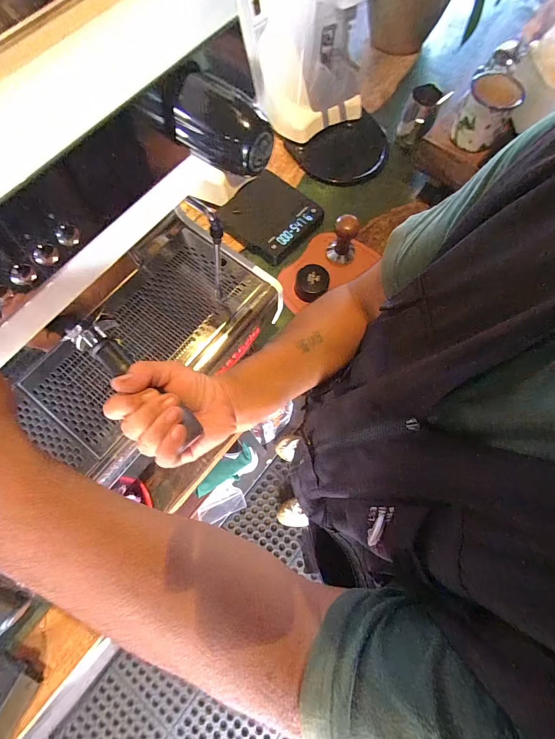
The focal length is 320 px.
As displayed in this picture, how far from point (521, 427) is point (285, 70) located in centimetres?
84.1

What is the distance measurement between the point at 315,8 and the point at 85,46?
620 mm

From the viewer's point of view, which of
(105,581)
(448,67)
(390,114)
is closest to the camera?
(105,581)

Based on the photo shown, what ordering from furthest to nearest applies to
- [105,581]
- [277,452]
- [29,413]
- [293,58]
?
[277,452]
[293,58]
[29,413]
[105,581]

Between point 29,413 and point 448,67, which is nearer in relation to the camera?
point 29,413

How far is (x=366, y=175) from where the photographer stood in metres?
0.72

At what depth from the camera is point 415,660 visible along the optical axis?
16.9cm

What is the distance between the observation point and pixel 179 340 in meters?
0.45

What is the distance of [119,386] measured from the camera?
27.3cm

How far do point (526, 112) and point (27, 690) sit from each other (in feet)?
4.00

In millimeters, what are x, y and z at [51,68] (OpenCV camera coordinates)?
(-111, -148, 162)

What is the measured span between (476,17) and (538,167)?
103.5cm

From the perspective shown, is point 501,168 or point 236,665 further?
point 501,168

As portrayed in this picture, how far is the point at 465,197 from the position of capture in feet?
0.87

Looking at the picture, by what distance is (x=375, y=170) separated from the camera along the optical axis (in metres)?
0.71

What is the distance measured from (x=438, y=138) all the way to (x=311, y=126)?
10.94 inches

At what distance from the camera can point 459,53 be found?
87.8 centimetres

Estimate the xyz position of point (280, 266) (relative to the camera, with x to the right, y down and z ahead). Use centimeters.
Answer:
(0.5, -20.8, 65.0)

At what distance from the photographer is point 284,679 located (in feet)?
0.58

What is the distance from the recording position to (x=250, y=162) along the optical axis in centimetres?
22.1

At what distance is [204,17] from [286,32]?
0.59 m

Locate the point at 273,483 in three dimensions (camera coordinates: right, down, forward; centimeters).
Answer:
(-1.9, 49.2, 134.5)

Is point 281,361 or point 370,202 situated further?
point 370,202
